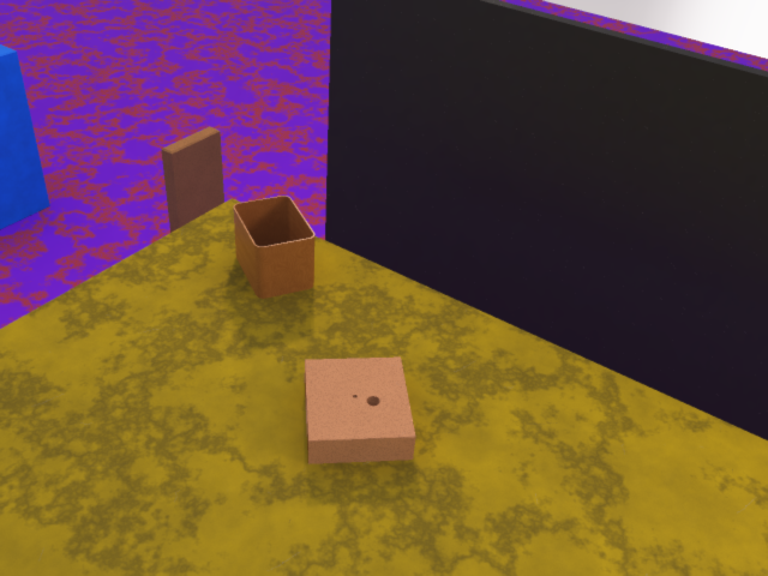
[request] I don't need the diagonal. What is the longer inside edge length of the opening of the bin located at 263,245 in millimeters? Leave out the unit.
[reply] 107
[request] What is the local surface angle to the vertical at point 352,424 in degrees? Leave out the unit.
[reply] 90
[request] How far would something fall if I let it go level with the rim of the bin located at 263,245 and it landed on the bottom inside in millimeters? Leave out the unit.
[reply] 78
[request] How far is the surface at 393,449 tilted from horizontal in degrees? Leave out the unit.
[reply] 90
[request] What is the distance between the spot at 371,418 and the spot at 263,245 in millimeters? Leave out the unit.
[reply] 382
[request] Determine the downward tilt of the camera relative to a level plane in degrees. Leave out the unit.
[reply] 37
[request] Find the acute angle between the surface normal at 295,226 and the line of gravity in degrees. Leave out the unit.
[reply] 90
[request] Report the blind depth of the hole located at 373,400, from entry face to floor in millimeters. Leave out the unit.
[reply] 11
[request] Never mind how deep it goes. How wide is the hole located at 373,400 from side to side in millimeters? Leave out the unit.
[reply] 15
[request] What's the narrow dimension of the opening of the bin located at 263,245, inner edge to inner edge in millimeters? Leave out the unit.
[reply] 76
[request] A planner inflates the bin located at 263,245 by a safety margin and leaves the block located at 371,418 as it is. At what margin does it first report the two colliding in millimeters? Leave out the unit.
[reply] 163
